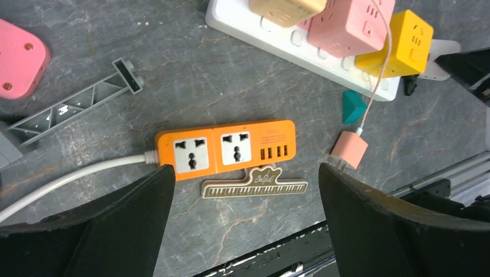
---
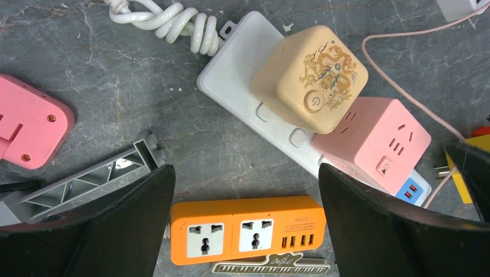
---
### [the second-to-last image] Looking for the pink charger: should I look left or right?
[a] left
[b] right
[b] right

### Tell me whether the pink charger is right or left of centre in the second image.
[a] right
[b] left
[b] left

